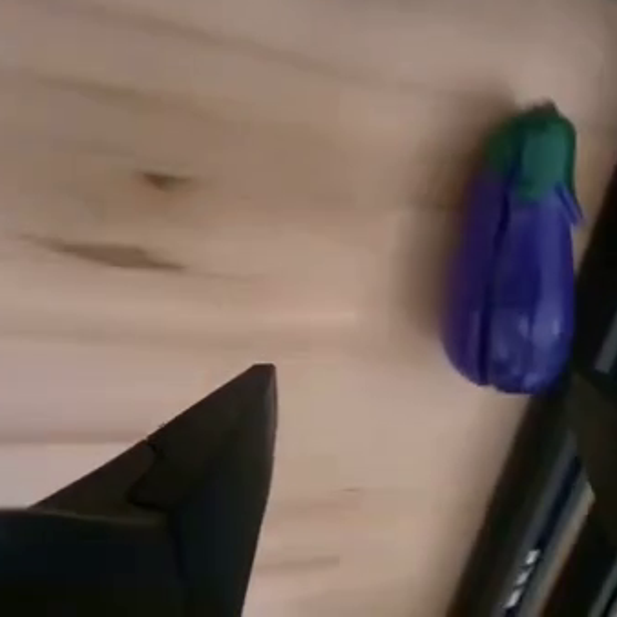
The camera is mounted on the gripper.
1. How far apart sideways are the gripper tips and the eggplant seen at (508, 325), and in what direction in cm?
right: 2.8
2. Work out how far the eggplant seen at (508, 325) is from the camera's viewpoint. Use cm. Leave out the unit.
15.7
